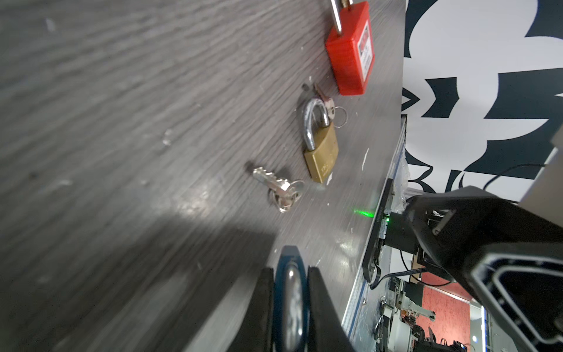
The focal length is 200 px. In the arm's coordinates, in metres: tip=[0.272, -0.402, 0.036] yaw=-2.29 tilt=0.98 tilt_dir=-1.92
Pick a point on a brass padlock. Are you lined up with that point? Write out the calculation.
Brass padlock: pixel (321, 154)
Where the gripper would land if it went straight down: (255, 265)
Error right in the picture ~ 0.053 m
Error up in the picture ~ 0.052 m
Picture right, in the arm's axes = (cos(yaw), sin(yaw)) = (cos(-2.29), sin(-2.29)) = (-0.659, -0.752)
Picture up, in the arm's axes = (-sin(yaw), cos(yaw)) = (0.752, -0.659)
Move = error right * picture right + error up * picture up = 0.053 * (-0.659, -0.752) + 0.052 * (0.752, -0.659) = (0.004, -0.074) m
Goal = tip + move = (0.272, -0.402) + (0.004, -0.074) = (0.276, -0.476) m
Length of the move = sqrt(0.004**2 + (-0.074)**2) = 0.074 m
Lined up (within 0.02 m)? 0.074 >= 0.02, so no
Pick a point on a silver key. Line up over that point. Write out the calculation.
Silver key: pixel (286, 191)
Where the gripper would land if it went straight down: (255, 265)
Error right in the picture ~ 0.018 m
Error up in the picture ~ 0.036 m
Picture right, in the arm's axes = (cos(yaw), sin(yaw)) = (cos(-2.29), sin(-2.29)) = (-0.659, -0.752)
Picture up, in the arm's axes = (-sin(yaw), cos(yaw)) = (0.752, -0.659)
Move = error right * picture right + error up * picture up = 0.018 * (-0.659, -0.752) + 0.036 * (0.752, -0.659) = (0.015, -0.037) m
Goal = tip + move = (0.272, -0.402) + (0.015, -0.037) = (0.287, -0.439) m
Length of the move = sqrt(0.015**2 + (-0.037)**2) = 0.040 m
Lined up already (within 0.02 m)? 0.040 >= 0.02, so no
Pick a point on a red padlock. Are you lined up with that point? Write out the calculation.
Red padlock: pixel (349, 42)
Where the gripper would land if it went straight down: (255, 265)
Error right in the picture ~ 0.067 m
Error up in the picture ~ 0.120 m
Picture right, in the arm's axes = (cos(yaw), sin(yaw)) = (cos(-2.29), sin(-2.29)) = (-0.659, -0.752)
Picture up, in the arm's axes = (-sin(yaw), cos(yaw)) = (0.752, -0.659)
Move = error right * picture right + error up * picture up = 0.067 * (-0.659, -0.752) + 0.120 * (0.752, -0.659) = (0.046, -0.129) m
Goal = tip + move = (0.272, -0.402) + (0.046, -0.129) = (0.318, -0.531) m
Length of the move = sqrt(0.046**2 + (-0.129)**2) = 0.137 m
Lined up (within 0.02 m)? 0.137 >= 0.02, so no
